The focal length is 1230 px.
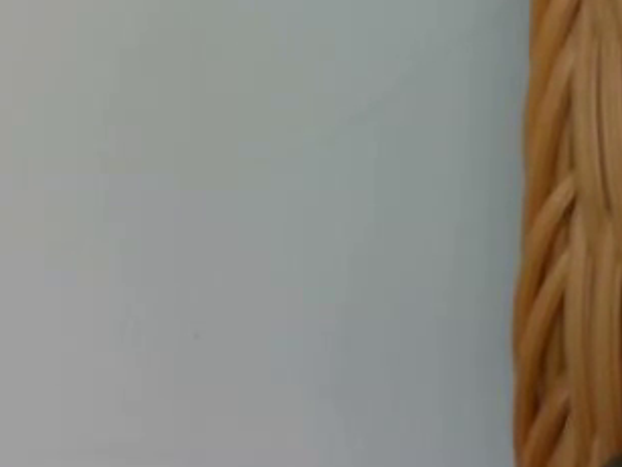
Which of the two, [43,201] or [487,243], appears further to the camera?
[487,243]

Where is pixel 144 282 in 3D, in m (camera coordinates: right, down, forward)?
(-0.034, 0.010, 0.256)

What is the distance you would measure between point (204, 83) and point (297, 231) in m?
0.039

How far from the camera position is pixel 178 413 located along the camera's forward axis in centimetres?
26.1

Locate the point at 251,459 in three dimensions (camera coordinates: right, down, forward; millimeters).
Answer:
(-13, 49, 271)

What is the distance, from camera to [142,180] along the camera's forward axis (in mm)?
254

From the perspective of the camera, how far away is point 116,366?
0.831 feet

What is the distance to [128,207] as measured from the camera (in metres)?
0.253

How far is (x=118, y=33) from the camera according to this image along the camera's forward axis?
250 millimetres

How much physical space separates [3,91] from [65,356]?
54 millimetres

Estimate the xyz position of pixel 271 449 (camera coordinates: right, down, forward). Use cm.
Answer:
(-0.9, 4.7, 27.4)

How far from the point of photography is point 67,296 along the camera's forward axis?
247mm

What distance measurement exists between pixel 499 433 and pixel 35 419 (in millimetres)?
119

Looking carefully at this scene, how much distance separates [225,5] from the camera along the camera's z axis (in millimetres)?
263

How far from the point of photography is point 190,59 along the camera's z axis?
0.850ft

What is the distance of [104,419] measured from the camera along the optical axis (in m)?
0.253

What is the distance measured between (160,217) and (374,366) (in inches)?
2.54

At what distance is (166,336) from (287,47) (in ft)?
0.225

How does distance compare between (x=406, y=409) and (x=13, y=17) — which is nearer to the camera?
(x=13, y=17)

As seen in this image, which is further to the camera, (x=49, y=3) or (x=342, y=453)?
(x=342, y=453)

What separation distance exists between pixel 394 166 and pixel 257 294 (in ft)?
0.151
